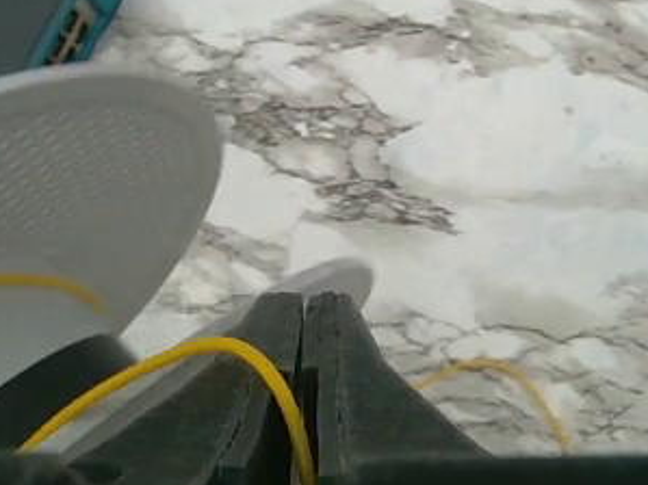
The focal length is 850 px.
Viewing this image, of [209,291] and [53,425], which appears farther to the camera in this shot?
[209,291]

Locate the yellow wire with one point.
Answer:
(185, 351)

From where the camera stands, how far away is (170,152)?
0.755ft

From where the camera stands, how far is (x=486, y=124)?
0.412 m

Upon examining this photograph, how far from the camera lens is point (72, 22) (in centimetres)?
42.3

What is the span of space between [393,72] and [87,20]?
16.0 centimetres

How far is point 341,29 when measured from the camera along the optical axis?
433 millimetres

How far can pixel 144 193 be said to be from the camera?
22.9 centimetres

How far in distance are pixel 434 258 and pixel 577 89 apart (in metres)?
0.110

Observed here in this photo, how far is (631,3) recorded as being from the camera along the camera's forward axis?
1.367 ft

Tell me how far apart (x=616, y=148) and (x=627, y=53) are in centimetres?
5.0

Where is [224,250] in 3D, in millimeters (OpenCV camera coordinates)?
(-48, 3, 414)

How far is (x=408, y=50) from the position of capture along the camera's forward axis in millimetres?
426

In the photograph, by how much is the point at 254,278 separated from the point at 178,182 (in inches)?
6.68

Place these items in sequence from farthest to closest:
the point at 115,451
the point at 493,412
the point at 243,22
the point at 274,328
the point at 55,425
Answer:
the point at 243,22 > the point at 493,412 > the point at 55,425 > the point at 274,328 > the point at 115,451

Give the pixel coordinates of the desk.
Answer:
[618, 113]

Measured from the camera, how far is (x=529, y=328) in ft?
1.269

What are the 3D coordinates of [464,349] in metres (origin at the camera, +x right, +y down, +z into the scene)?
(0.064, 0.048, 0.389)

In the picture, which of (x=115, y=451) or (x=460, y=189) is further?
(x=460, y=189)
